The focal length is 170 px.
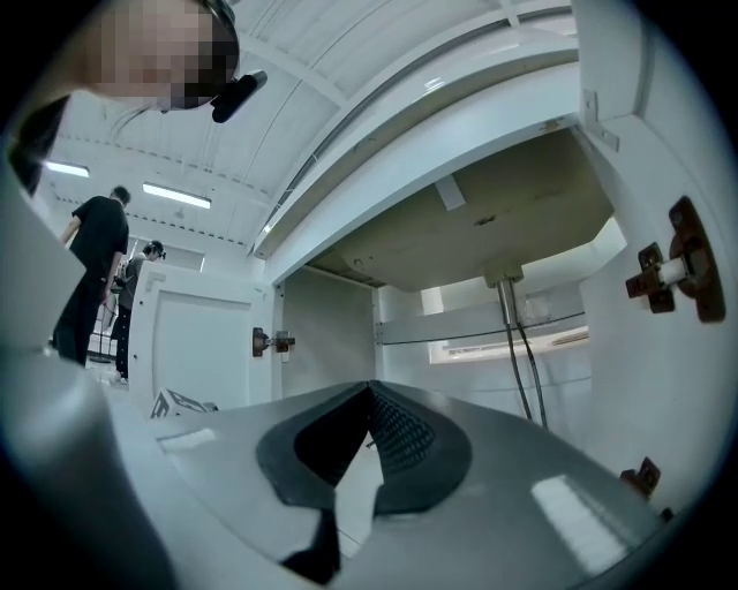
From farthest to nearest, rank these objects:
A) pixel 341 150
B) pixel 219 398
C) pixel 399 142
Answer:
pixel 219 398 → pixel 341 150 → pixel 399 142

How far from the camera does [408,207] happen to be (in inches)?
8.43

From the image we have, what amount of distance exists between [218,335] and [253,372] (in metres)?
0.102

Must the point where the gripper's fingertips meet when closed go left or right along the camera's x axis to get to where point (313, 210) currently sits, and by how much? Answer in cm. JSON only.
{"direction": "left", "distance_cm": 9.4}

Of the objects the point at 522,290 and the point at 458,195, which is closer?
the point at 458,195

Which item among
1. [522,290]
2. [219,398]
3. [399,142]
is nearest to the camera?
[399,142]

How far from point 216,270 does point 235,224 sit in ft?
3.600

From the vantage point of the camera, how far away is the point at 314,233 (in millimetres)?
263

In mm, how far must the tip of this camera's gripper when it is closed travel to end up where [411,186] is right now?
173

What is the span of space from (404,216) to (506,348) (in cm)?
51.3

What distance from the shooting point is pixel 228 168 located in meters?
1.771

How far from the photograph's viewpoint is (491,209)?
17.9 centimetres

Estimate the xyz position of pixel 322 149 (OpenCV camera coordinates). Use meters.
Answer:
(-0.590, -1.799, 1.757)

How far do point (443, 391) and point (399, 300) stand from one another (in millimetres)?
366

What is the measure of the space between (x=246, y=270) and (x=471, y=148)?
456.7 cm

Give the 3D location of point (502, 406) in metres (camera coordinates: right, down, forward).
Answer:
(0.395, 0.336, 0.393)

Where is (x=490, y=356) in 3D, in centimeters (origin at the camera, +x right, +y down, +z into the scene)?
(36.8, 19.1, 45.4)

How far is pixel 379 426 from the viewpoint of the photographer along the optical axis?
90mm

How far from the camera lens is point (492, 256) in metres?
0.268

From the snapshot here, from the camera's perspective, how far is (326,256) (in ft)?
1.493

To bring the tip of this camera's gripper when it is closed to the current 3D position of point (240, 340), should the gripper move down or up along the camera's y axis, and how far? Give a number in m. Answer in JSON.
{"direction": "down", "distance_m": 0.042}

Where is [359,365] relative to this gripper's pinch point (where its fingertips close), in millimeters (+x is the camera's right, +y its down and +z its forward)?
(-29, 190, 458)

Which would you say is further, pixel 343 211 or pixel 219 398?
pixel 219 398

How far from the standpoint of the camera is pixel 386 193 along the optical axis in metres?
0.169

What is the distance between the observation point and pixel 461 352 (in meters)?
0.533

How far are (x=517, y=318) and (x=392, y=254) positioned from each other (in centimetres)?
26.6

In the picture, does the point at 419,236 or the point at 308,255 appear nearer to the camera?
the point at 419,236
